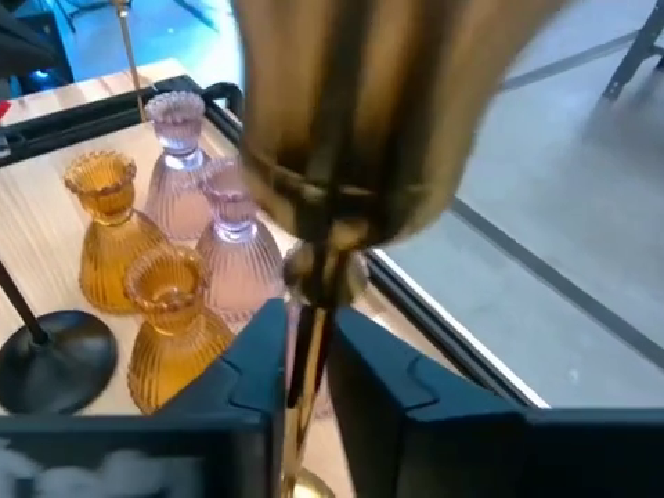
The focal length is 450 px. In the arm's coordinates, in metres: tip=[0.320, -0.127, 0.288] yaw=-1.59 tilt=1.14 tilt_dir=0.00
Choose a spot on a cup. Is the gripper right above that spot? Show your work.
Cup: pixel (363, 125)
Going straight down, the gripper lands: below the picture
Error right in the picture ≈ 0.003 m
Error up in the picture ≈ -0.008 m, after correcting for the viewing angle (in raw pixels, the point is above the landing spot)
Picture right, in the arm's axes = (cos(yaw), sin(yaw)) = (cos(-1.59), sin(-1.59)) = (-0.019, -1.000)
Picture up, in the arm's axes = (-sin(yaw), cos(yaw)) = (1.000, -0.019)
Move = error right * picture right + error up * picture up = 0.003 * (-0.019, -1.000) + (-0.008) * (1.000, -0.019) = (-0.008, -0.003) m
Goal = tip + move = (0.320, -0.127) + (-0.008, -0.003) = (0.312, -0.130) m
Distance to move = sqrt((-0.008)^2 + (-0.003)^2) = 0.009 m
Lined up (within 0.02 m)? 0.009 < 0.02, so yes
